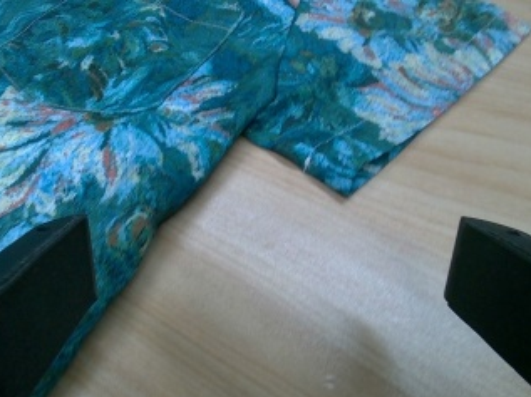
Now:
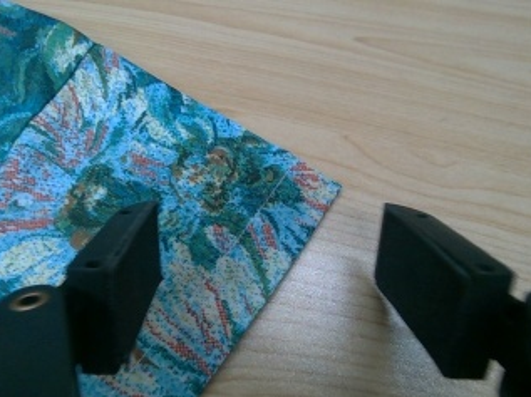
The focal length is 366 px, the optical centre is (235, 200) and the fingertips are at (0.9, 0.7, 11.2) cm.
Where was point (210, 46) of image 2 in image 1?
out of view
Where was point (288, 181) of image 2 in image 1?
[498, 20]
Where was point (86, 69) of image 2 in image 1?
out of view
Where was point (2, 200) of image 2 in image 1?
[318, 3]
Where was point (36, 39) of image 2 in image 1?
out of view
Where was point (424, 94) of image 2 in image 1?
out of view
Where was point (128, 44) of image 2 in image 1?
out of view
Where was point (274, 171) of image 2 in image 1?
[488, 14]
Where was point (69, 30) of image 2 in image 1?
out of view
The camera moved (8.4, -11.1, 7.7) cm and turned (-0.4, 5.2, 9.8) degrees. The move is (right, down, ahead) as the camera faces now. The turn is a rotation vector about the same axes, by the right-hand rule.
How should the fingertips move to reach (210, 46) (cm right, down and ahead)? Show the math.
Match in image 1: out of view, so can't triangulate
Estimated depth ≈ 17.0 cm
Right of the camera = (x - centre x) * depth / focal length = (210 - 235) * 17.0 / 366 = -1.2 cm
Down from the camera = (y - centre y) * depth / focal length = (46 - 200) * 17.0 / 366 = -7.2 cm
From the fingertips = (right, down, depth) - fingertips = (-1.2, -7.2, 17.0) - (0.9, 0.7, 11.2) = (-2.1, -7.9, 5.8) cm
Between the fingers? no
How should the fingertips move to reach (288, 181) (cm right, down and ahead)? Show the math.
Match in image 1: (498, 20)
Lens distortion: small
With the camera's turn undone = (498, 20) rotated by (0.4, -5.2, -9.8) degrees = (420, -11)
Shift in y = -11 - 181 = -192 px
Pixels from centre = -11 - 200 = -211 px
Depth = (focal length * move down - pixels from centre * move ahead) / shift = (366 * (-11.1) - (-211) * 7.7) / (-192) = (-4062.6 - (-1624.7)) / (-192) = -2437.9 / (-192) = 12.7 cm
Right of the camera = (x - centre x) * depth / focal length = (288 - 235) * 12.7 / 366 = 1.8 cm
Down from the camera = (y - centre y) * depth / focal length = (181 - 200) * 12.7 / 366 = -0.7 cm
From the fingertips = (right, down, depth) - fingertips = (1.8, -0.7, 12.7) - (0.9, 0.7, 11.2) = (0.9, -1.4, 1.5) cm
Between the fingers? no
